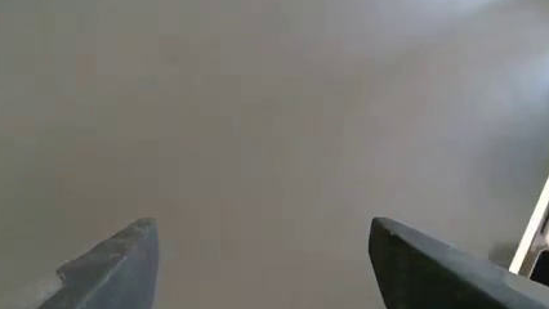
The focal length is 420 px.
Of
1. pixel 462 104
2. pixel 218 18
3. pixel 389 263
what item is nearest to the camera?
pixel 389 263

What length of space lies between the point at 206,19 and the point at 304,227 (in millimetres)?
130

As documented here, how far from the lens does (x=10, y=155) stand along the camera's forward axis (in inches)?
6.46

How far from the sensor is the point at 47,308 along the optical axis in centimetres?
5.7

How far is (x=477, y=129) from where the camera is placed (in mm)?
348

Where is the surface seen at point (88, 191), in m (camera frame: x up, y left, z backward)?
(-0.017, 0.085, -0.182)

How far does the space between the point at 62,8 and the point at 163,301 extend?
0.146 metres

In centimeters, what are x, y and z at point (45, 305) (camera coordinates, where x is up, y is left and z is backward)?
(-2.3, 3.4, -5.8)

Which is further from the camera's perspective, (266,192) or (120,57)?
(266,192)

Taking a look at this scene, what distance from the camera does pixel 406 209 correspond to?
0.301 metres

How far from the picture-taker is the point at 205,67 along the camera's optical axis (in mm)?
216

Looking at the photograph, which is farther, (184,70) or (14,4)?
(184,70)

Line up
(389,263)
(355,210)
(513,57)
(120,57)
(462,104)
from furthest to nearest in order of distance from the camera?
1. (513,57)
2. (462,104)
3. (355,210)
4. (120,57)
5. (389,263)

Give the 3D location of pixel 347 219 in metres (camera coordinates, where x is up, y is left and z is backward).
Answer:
(-0.041, -0.045, -0.270)

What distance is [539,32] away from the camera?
39.8cm

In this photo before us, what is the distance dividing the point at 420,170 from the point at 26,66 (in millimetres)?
258

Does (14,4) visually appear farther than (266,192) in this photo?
No

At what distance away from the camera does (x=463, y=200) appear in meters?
0.338

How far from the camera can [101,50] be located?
7.33 inches

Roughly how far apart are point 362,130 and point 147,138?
14.3 cm

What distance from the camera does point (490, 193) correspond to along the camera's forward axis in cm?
35.8

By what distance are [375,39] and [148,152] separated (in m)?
0.171

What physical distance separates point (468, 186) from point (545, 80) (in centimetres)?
14.3
